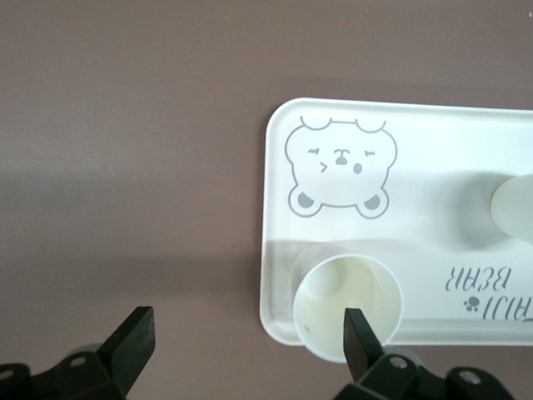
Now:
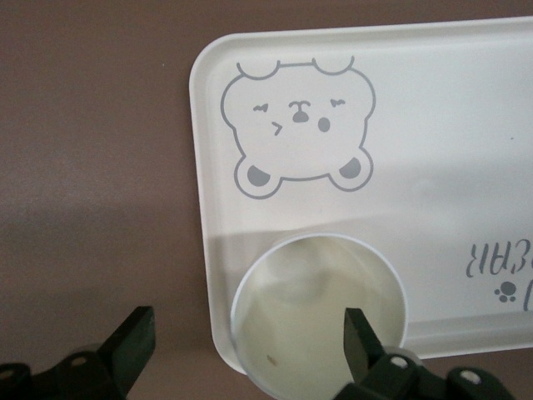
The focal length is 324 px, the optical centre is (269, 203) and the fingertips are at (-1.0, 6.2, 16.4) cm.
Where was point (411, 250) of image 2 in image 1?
[408, 266]
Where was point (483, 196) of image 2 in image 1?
[465, 233]
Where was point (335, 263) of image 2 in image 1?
[353, 270]
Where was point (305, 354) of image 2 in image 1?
[328, 328]
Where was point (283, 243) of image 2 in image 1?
[318, 252]
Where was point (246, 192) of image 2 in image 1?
[295, 211]
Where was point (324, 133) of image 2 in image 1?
[357, 175]
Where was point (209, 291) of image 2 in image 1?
[261, 281]
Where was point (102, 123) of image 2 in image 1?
[194, 147]
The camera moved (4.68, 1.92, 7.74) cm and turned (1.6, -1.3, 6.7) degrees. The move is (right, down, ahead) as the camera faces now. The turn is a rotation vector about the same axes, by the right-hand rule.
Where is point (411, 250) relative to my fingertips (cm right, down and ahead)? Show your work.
Match in image 1: (408, 266)
Lens distortion: small
With the camera's turn undone = (408, 266) rotated by (-1.6, 1.3, -6.7) degrees = (425, 259)
Parallax in x = 425 − 411 = 14 px
Pixels from centre = 425 − 269 = 156 px
Depth = (focal length × move right − pixels from centre × move ahead) ÷ parallax = (324 × 4.68 − 156 × 7.74) ÷ 14 = (1516.32 − 1207.44) ÷ 14 = 308.88 ÷ 14 = 22.1 cm
Right of the camera = (x − centre x) × depth ÷ focal length = (411 − 269) × 22.1 ÷ 324 = 9.7 cm
Down from the camera = (y − centre y) × depth ÷ focal length = (250 − 203) × 22.1 ÷ 324 = 3.2 cm
Offset = (right, down, depth) − fingertips = (9.7, 3.2, 22.1) − (-1.0, 6.2, 16.4) = (10.7, -3.0, 5.7) cm
Between the fingers? no
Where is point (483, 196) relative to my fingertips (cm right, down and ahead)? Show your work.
Match in image 1: (465, 233)
Lens distortion: small
With the camera's turn undone = (465, 233) rotated by (-1.6, 1.3, -6.7) degrees = (478, 219)
Parallax in y = 219 − 196 = 23 px
Pixels from centre = 219 − 203 = 16 px
Depth = (focal length × move down − pixels from centre × move ahead) ÷ parallax = (324 × 1.92 − 16 × 7.74) ÷ 23 = (622.08 − 123.84) ÷ 23 = 498.24 ÷ 23 = 21.7 cm
Right of the camera ≈ 14.5 cm
Down from the camera ≈ -0.5 cm
Offset = (right, down, depth) − fingertips = (14.5, -0.5, 21.7) − (-1.0, 6.2, 16.4) = (15.5, -6.7, 5.3) cm
Between the fingers? no
